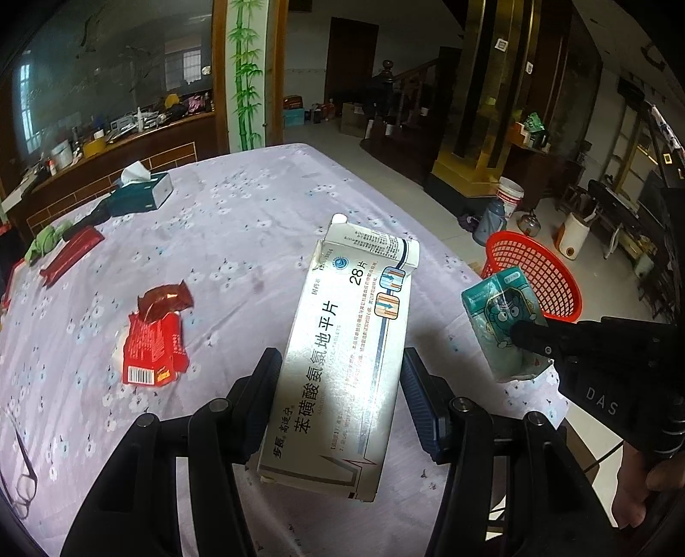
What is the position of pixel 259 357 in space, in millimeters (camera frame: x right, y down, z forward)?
(-83, 73, 252)

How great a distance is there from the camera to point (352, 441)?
3.45 inches

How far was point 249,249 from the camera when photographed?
36.5 cm

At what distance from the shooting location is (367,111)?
2.831 meters

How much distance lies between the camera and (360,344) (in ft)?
0.359

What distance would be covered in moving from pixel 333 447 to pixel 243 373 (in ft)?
0.589

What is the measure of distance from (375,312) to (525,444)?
8.3 centimetres

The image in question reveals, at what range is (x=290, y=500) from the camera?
158 mm

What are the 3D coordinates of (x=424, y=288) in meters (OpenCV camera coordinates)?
(0.108, 0.004, 0.331)

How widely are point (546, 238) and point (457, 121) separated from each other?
147.9cm

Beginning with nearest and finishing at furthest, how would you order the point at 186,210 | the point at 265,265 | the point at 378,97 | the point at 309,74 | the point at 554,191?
the point at 265,265, the point at 186,210, the point at 378,97, the point at 554,191, the point at 309,74

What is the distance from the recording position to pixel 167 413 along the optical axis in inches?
7.62

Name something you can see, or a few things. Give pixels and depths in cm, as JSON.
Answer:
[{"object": "red wrapper", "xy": [152, 347], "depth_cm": 22.8}, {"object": "table", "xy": [240, 239], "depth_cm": 38.0}, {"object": "white medicine box", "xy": [342, 351], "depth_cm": 10.7}]

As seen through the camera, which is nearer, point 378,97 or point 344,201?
point 344,201

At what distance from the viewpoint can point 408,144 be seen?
2619 mm

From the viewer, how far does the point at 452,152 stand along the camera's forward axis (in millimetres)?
1821

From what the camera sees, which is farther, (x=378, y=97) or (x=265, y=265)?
(x=378, y=97)

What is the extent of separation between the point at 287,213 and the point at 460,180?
191.4 cm
